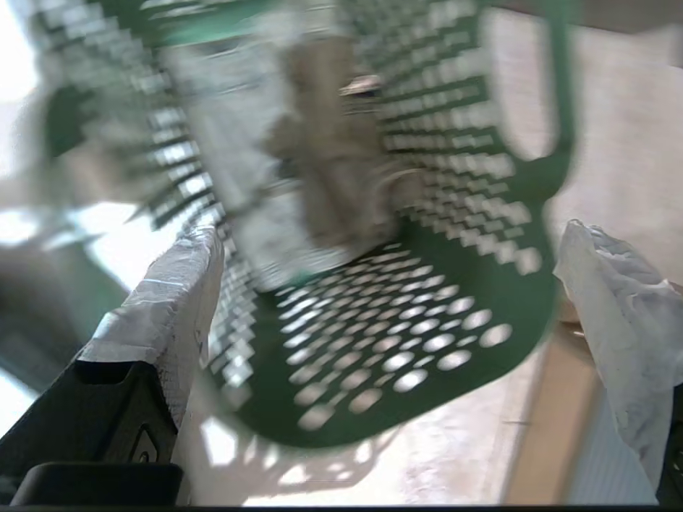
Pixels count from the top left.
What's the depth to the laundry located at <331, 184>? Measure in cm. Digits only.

52.7

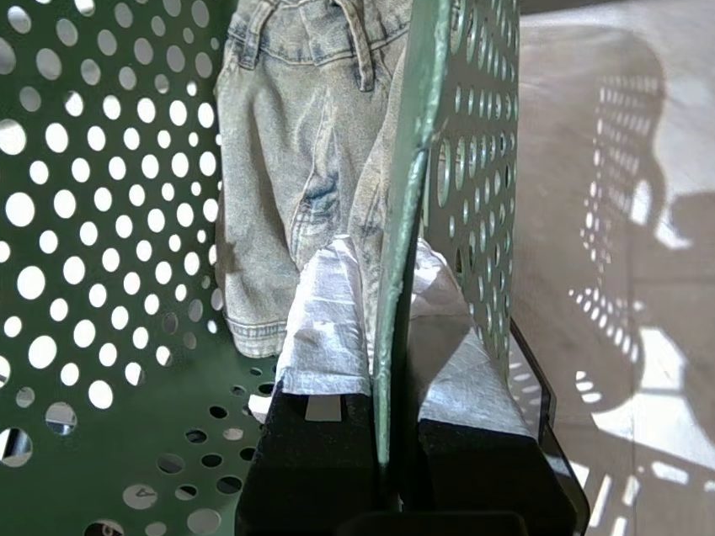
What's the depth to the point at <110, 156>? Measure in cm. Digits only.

21.1

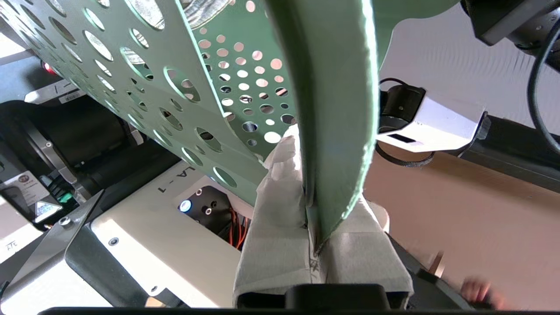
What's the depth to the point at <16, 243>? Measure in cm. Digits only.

35.5

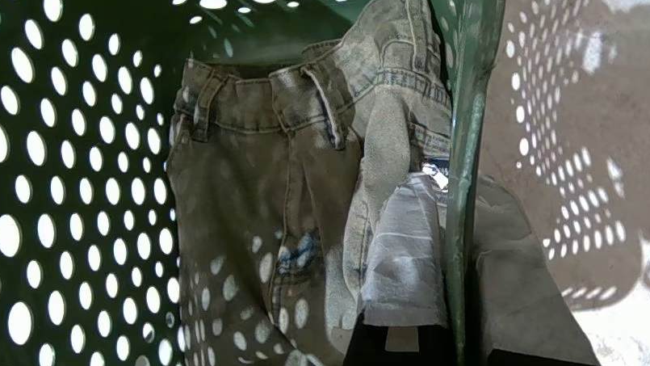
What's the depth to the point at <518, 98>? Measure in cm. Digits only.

59.1

